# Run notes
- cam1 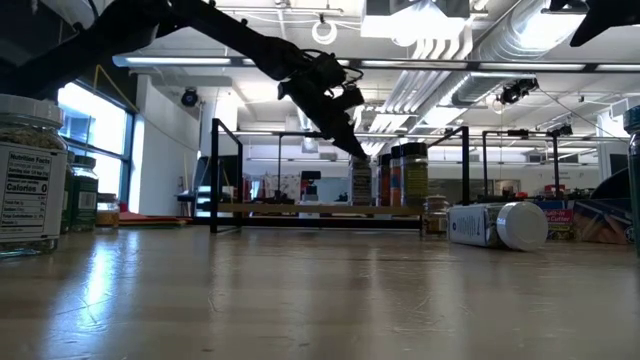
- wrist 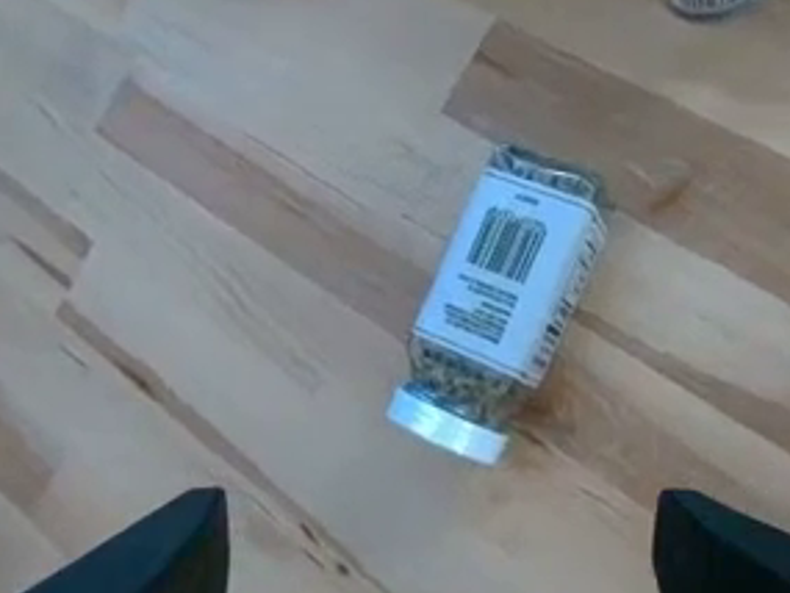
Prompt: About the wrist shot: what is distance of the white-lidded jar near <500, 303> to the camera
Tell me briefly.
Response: 12.1 inches from the camera.

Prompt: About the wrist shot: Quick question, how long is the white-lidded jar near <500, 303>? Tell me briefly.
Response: Roughly 4.1 inches.

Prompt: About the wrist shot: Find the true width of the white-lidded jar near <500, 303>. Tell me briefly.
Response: Somewhere near 1.9 inches.

